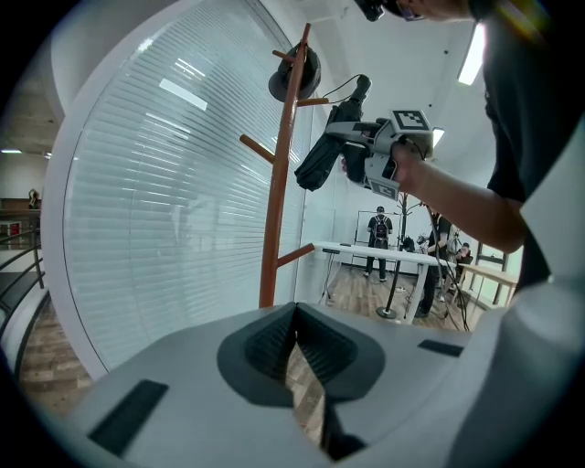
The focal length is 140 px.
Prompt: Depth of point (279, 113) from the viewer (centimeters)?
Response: 59.4 cm.

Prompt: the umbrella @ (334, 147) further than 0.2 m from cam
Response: Yes.

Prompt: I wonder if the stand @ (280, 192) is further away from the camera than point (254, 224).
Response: No.

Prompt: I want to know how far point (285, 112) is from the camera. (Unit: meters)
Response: 0.245 m.

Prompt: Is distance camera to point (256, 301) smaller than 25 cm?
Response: No.

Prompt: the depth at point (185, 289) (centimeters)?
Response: 32.1 cm.

